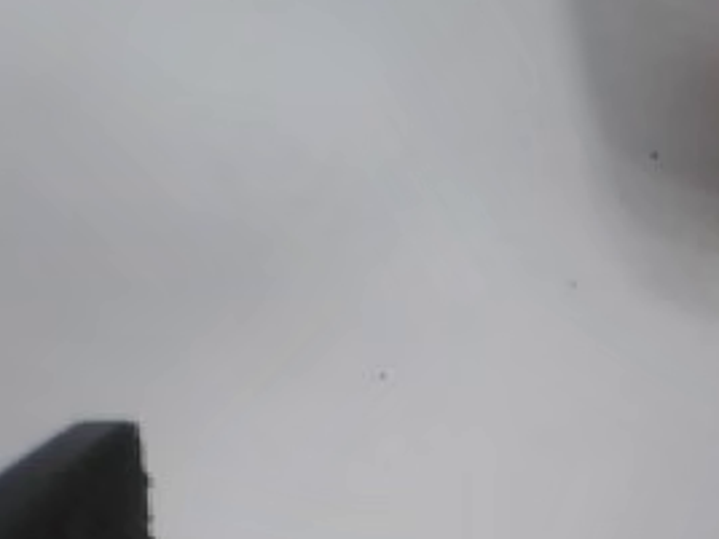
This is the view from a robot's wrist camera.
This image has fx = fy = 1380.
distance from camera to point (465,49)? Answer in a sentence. Looking through the camera, point (465,49) is about 49.8 cm away.
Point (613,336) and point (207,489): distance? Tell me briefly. Straight-line distance, point (613,336) to point (207,489): 12.9 cm.
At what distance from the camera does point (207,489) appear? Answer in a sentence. Along the camera's viewing axis, point (207,489) is 40.3 cm out.
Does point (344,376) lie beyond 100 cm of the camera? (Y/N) N
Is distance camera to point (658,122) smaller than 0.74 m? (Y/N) Y
